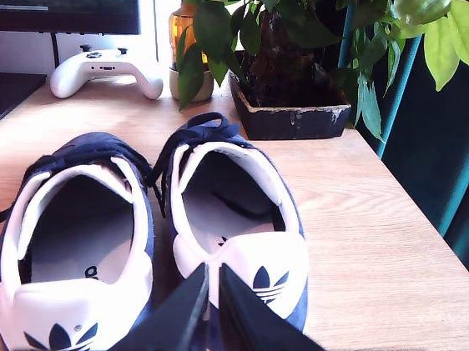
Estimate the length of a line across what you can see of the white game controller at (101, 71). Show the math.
Real size ≈ 14.7 cm
Edge pixels: (53, 71), (158, 72)
Size in pixels = sqrt((158 - 53)^2 + (72 - 71)^2) = 105 px
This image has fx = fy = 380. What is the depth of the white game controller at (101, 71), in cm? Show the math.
Distance = focal length * real size / size in pixels = 380 * 14.7 / 105 = 53.2 cm
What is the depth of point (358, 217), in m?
0.343
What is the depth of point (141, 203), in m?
0.225
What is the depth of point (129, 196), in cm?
22.9
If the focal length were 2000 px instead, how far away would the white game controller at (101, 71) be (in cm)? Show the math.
Distance = focal length * real size / size in pixels = 2000 * 14.7 / 105 = 280.0 cm
